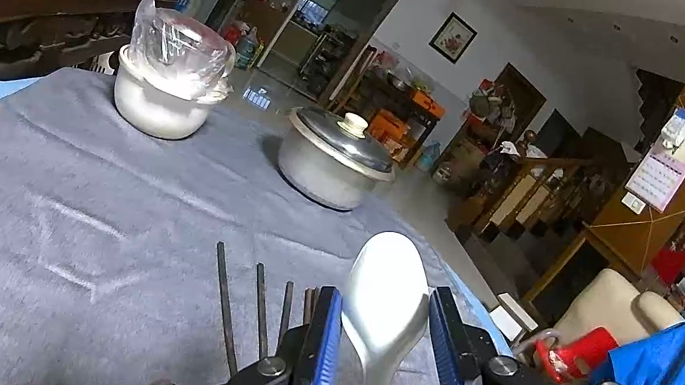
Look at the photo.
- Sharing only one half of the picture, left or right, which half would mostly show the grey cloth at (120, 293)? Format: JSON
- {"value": "left"}
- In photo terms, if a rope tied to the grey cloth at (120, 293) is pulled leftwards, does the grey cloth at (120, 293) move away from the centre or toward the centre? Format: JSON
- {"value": "away from the centre"}
